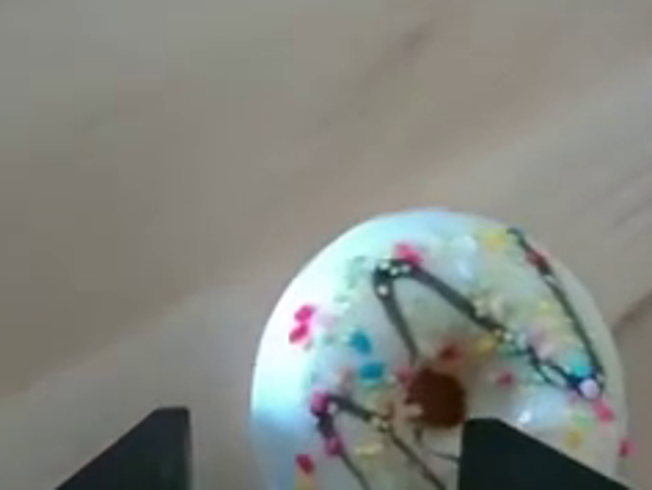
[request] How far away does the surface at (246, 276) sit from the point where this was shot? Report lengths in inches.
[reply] Roughly 5.2 inches from the viewpoint.
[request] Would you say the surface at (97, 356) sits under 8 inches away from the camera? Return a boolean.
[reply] True
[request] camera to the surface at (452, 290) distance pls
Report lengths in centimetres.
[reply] It's about 12.5 centimetres away.
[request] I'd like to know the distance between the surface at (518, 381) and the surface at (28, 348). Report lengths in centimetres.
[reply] Close to 6.9 centimetres.
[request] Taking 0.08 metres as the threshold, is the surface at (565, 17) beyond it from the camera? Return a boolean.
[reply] True
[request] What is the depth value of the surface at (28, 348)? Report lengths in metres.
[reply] Around 0.123 metres.
